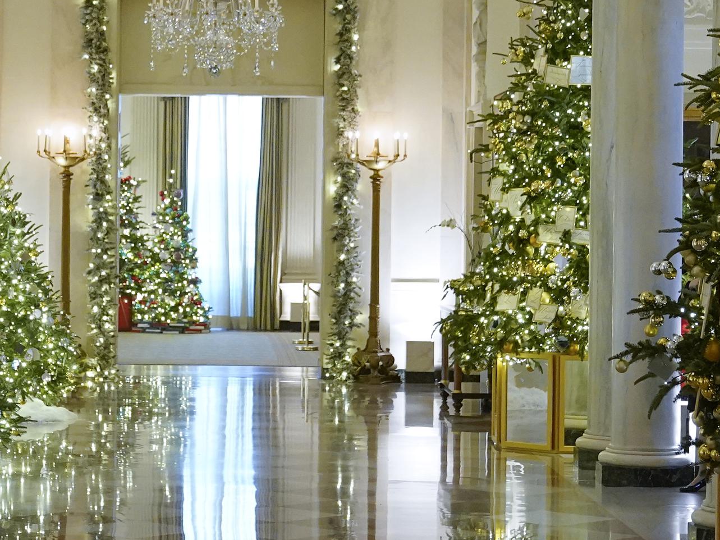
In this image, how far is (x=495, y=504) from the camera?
9524mm

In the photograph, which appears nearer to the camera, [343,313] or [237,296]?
[343,313]

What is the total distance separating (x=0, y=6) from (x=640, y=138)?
9.05 m

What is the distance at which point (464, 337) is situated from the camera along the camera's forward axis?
1256 centimetres

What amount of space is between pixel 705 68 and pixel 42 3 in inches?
269

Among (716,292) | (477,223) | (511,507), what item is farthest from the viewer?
(477,223)

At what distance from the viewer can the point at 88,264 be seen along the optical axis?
55.5 feet

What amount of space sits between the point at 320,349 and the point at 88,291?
9.59 ft

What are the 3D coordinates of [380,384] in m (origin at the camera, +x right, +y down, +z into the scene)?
(0.20, 1.15, 16.62)

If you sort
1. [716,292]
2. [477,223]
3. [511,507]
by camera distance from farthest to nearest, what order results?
[477,223] → [511,507] → [716,292]

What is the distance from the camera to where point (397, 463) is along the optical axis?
1107 cm

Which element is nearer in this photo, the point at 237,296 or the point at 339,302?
the point at 339,302

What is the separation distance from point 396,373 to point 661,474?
7.09 metres

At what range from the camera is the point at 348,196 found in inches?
670

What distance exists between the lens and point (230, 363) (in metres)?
19.1

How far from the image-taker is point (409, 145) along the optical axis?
684 inches

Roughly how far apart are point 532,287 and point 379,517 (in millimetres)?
3433

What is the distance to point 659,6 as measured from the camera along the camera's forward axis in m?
10.0

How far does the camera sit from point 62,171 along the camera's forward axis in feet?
55.5

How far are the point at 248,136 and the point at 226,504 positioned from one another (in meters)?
17.5

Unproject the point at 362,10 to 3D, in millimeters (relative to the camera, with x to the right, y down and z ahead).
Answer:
(27, -2725, 17344)

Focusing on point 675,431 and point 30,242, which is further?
point 30,242

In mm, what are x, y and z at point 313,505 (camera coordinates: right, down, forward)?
(-259, 1316, 9240)
